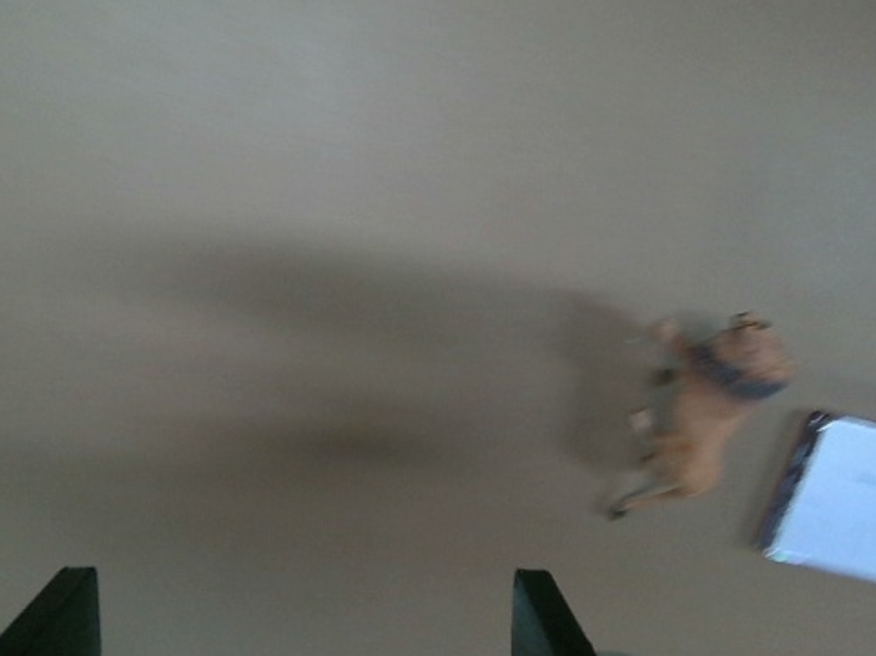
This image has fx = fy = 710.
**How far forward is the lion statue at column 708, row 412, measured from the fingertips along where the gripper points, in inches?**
7.0 in

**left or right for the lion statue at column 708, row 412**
right

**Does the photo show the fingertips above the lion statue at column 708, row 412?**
no

